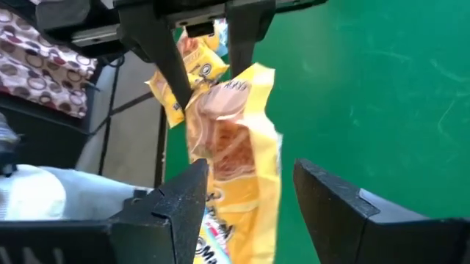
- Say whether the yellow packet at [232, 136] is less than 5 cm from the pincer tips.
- yes
